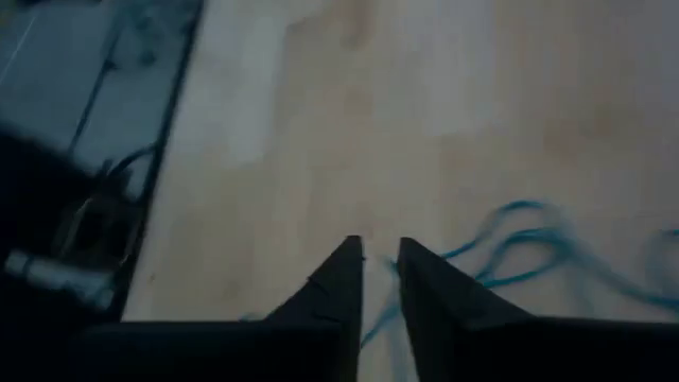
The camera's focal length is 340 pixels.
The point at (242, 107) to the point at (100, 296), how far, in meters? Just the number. 0.186
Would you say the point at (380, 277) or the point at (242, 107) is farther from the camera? point at (242, 107)
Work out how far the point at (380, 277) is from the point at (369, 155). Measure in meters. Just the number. 0.077
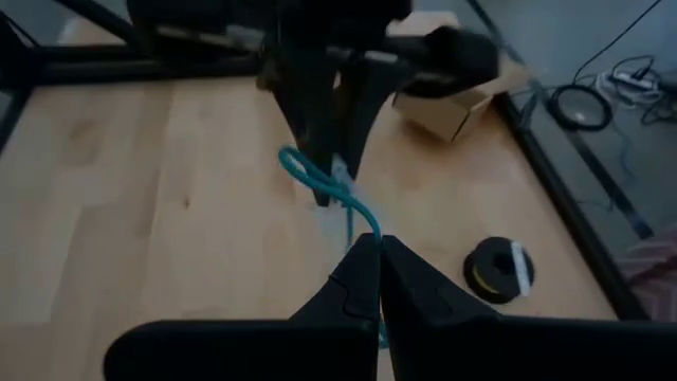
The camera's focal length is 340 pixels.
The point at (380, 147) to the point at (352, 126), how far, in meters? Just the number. 0.329
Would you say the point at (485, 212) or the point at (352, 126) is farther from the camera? point at (485, 212)
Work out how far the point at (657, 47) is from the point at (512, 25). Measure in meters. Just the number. 0.873
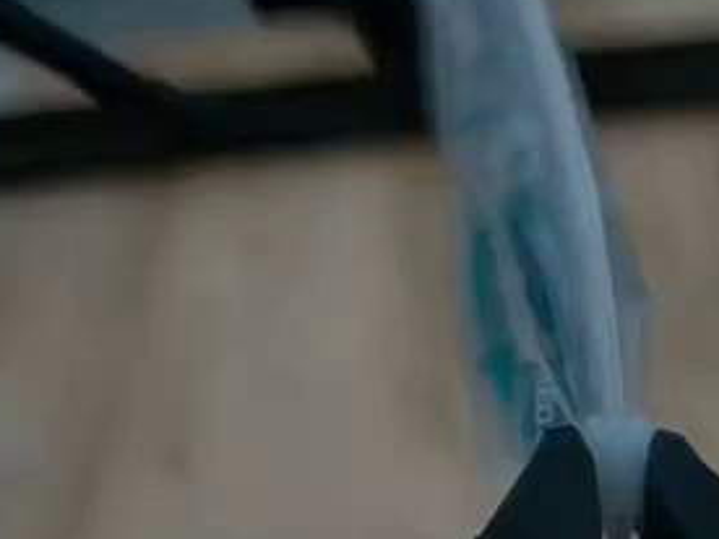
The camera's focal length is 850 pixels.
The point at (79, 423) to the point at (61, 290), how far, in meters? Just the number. 0.109
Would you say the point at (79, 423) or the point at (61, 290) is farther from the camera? point at (61, 290)
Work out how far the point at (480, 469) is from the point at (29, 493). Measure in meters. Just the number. 0.214
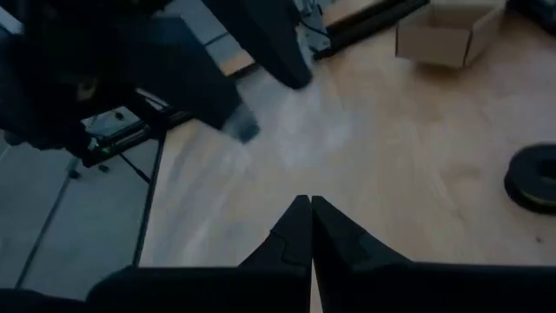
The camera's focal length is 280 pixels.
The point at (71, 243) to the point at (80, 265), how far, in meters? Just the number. 0.245
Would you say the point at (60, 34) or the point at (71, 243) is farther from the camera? point at (71, 243)
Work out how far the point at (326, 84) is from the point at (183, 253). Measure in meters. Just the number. 0.395
